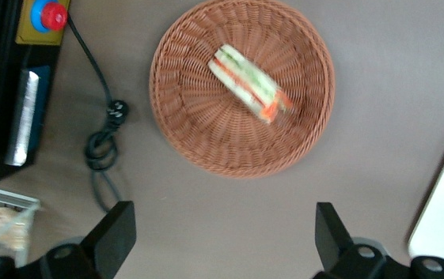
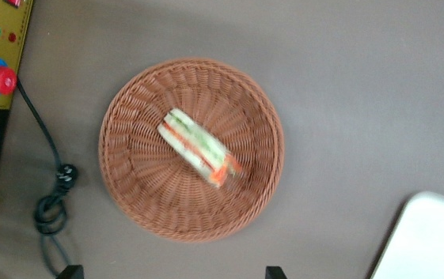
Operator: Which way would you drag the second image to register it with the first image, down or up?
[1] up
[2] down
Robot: 1
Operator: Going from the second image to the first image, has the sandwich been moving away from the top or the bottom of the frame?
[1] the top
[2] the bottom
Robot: 2
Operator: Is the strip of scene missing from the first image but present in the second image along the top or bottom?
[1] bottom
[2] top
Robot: 2
